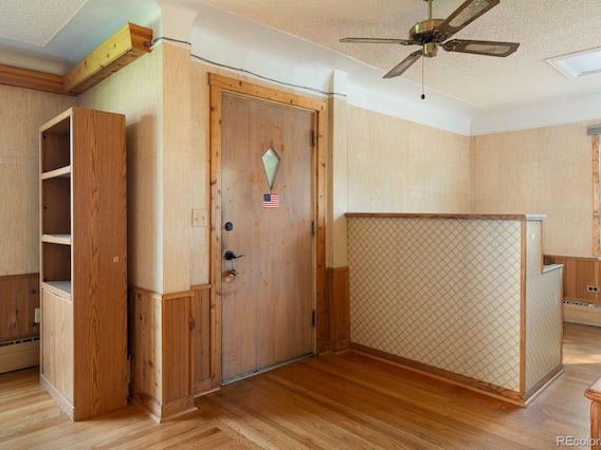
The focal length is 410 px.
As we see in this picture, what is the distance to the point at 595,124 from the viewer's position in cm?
493

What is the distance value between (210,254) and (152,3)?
1681mm

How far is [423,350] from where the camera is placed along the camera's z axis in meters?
3.42

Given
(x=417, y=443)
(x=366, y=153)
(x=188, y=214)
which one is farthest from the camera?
(x=366, y=153)

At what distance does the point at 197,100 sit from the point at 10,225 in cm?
193

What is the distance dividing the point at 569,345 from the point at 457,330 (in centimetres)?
177

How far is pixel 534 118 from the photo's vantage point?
17.6 feet

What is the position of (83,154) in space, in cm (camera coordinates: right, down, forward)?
(-139, -45, 256)

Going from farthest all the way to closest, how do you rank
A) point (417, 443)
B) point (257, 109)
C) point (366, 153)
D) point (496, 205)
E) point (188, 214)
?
point (496, 205) → point (366, 153) → point (257, 109) → point (188, 214) → point (417, 443)

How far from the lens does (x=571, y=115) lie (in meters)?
5.07

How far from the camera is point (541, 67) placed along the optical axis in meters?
3.79

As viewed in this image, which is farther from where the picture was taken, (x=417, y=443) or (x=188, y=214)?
(x=188, y=214)

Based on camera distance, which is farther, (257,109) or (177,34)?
(257,109)

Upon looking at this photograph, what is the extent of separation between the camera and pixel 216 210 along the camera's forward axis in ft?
9.83

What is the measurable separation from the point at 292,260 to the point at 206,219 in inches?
37.8

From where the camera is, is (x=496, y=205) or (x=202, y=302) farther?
(x=496, y=205)

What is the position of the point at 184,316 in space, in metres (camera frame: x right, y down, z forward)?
(-0.77, 0.61, 2.68)

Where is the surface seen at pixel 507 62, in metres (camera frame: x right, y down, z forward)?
(1.83, -1.44, 3.68)

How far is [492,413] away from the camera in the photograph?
107 inches

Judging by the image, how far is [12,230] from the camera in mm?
3287

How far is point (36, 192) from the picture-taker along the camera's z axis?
3.41 meters

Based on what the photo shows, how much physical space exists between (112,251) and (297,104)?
77.1 inches

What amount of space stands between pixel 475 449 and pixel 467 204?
13.7 feet
